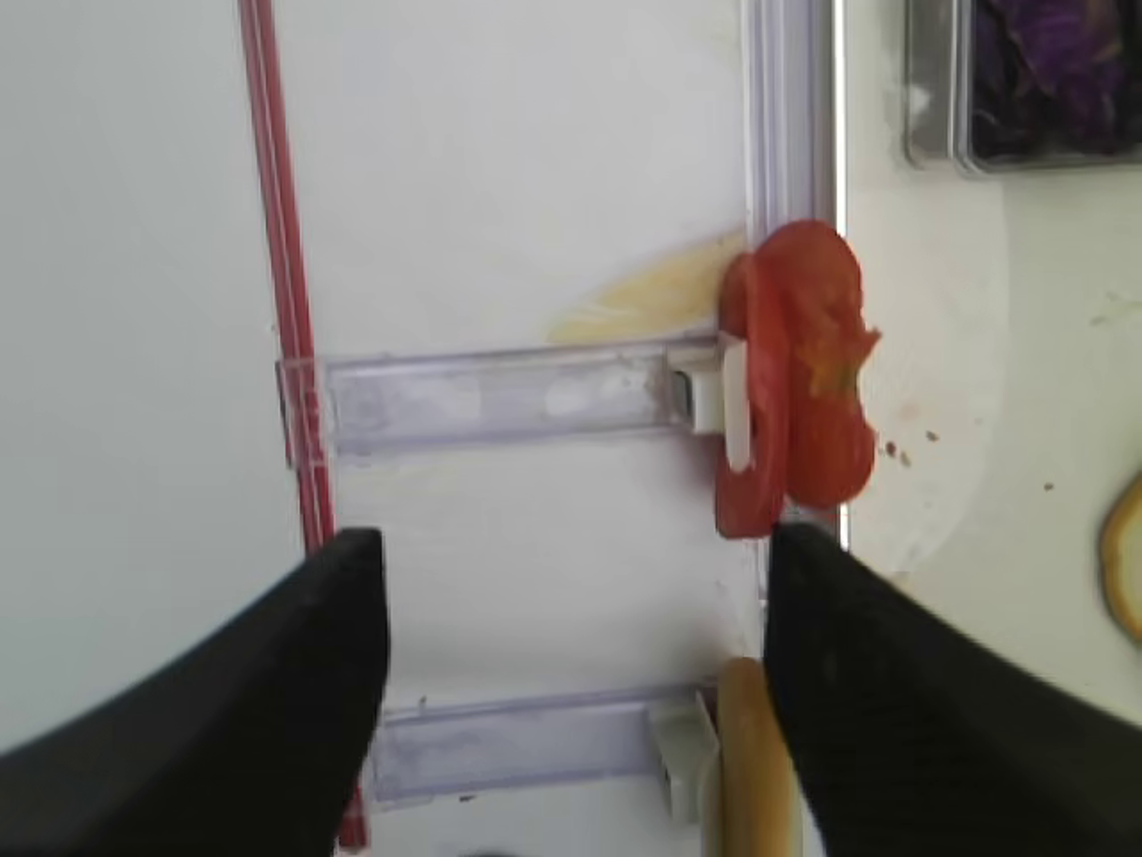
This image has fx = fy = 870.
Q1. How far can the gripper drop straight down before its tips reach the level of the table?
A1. To bring its tips level with the table, the hand must descend 193 millimeters.

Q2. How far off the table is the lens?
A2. The lens's height over the table is 307 millimeters.

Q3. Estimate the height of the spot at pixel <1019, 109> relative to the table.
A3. The spot at pixel <1019, 109> is 27 millimeters above the table.

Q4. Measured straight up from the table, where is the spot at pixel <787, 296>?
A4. Measured up from the table, the spot at pixel <787, 296> is at 38 millimeters.

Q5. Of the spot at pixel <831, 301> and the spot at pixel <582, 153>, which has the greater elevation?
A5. Of the spot at pixel <831, 301> and the spot at pixel <582, 153>, the spot at pixel <831, 301> is higher.

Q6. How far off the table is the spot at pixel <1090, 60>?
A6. The spot at pixel <1090, 60> is 27 millimeters above the table.

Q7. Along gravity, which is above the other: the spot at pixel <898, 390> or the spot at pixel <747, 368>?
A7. The one that's higher is the spot at pixel <747, 368>.

